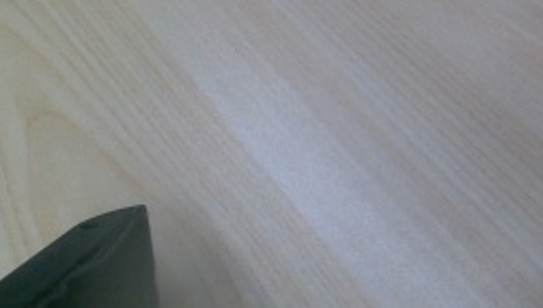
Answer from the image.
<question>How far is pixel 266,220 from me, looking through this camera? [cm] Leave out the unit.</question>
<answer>10.6</answer>
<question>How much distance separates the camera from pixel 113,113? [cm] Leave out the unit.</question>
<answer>12.8</answer>
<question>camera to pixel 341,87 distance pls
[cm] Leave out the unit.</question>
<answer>12.3</answer>
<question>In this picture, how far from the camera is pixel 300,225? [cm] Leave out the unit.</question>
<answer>10.4</answer>
